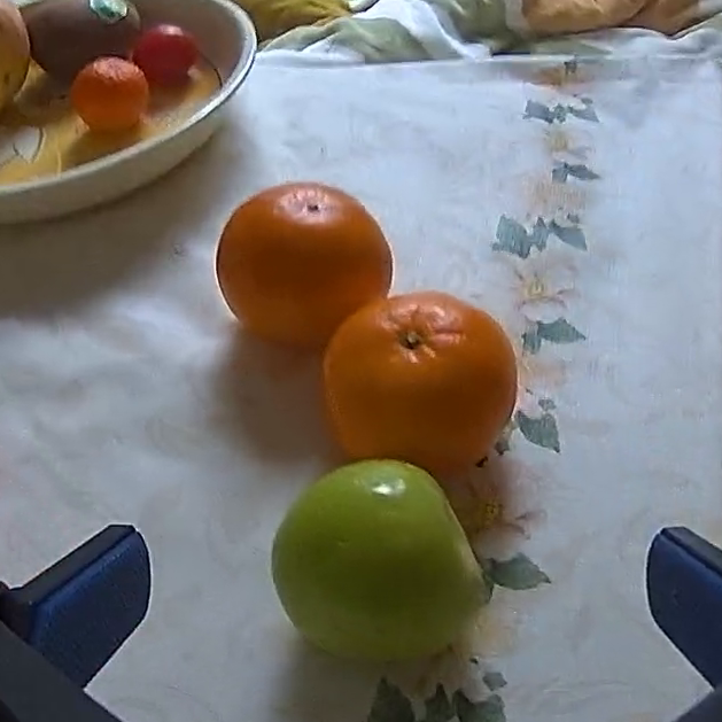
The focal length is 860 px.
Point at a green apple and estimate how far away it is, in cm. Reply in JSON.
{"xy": [379, 561], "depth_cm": 18.8}
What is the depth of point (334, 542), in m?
0.194
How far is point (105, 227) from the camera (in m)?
0.337
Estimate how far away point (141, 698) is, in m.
0.205
